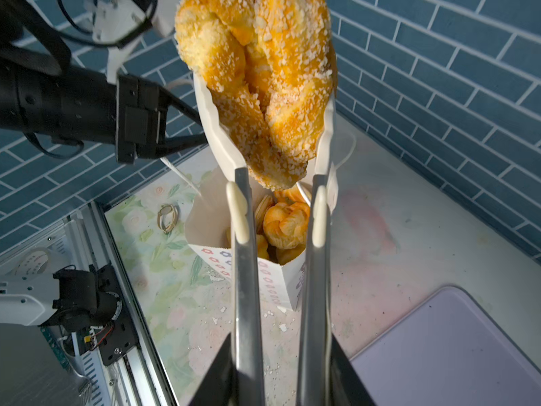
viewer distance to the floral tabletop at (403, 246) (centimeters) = 50.2
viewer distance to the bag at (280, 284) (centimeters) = 28.0
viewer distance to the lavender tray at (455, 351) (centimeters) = 39.6
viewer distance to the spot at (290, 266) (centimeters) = 24.6
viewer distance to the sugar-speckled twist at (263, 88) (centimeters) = 14.4
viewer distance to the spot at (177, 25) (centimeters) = 12.9
